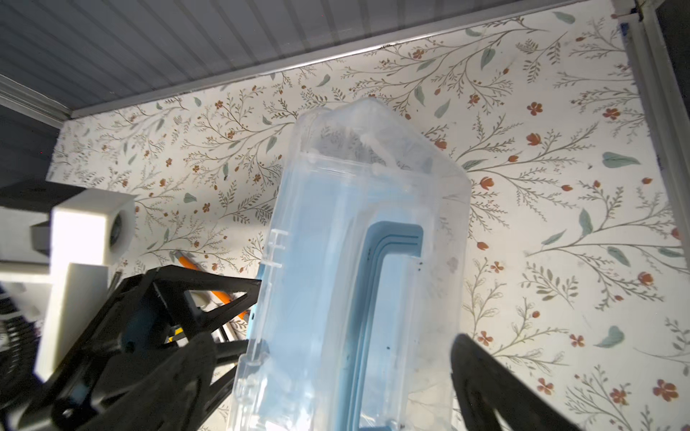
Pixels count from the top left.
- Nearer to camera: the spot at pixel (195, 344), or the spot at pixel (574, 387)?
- The spot at pixel (195, 344).
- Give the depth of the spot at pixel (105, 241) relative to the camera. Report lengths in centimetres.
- 11.9 centimetres.
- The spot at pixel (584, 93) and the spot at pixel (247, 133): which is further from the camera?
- The spot at pixel (247, 133).
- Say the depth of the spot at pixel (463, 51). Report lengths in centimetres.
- 34.8 centimetres.
